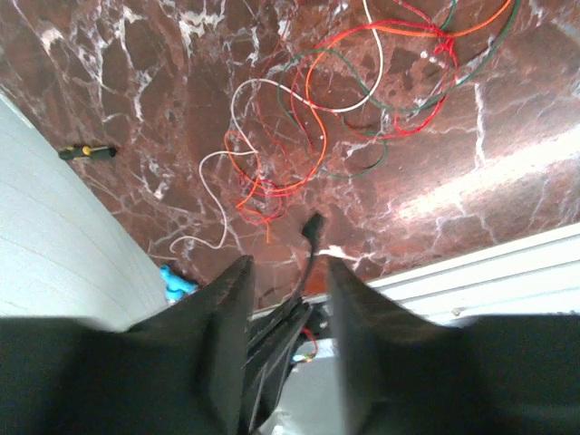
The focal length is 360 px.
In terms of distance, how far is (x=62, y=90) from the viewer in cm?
61.0

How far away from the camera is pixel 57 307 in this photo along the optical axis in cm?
68.6

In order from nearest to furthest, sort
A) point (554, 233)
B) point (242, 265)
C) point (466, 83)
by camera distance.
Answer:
point (242, 265) < point (466, 83) < point (554, 233)

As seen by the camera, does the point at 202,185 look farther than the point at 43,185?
No

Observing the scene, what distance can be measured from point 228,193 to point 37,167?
484mm

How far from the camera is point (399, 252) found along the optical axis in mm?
458

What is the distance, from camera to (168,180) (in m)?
0.607

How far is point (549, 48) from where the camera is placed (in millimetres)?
282

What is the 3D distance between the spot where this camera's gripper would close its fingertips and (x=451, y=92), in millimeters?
277

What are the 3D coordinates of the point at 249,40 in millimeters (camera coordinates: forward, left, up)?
(400, 48, 204)

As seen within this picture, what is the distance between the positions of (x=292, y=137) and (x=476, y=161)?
0.687 feet

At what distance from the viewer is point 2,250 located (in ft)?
2.160

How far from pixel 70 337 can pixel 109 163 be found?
0.716 meters

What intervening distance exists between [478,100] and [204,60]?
12.55 inches

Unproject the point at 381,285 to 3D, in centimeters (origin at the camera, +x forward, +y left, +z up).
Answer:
(50.2, -12.7, -9.3)

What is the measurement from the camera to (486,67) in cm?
30.9

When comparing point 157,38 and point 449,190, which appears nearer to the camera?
point 449,190

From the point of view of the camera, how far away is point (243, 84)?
0.435 meters

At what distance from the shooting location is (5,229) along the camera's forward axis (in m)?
0.673

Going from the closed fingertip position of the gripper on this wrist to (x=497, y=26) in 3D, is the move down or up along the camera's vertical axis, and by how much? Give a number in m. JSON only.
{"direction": "up", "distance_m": 0.178}

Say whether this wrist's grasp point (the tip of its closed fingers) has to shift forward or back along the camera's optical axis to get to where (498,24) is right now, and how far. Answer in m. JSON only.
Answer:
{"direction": "forward", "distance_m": 0.140}

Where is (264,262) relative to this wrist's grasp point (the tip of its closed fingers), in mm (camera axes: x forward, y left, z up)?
(451, 42, -53)

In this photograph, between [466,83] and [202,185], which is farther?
[202,185]

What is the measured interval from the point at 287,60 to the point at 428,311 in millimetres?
369

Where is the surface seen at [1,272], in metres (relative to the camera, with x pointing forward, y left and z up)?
(0.647, 0.536, -0.096)

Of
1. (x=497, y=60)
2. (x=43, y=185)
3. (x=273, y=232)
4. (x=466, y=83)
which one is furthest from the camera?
(x=43, y=185)

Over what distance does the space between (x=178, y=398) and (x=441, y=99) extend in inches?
13.99
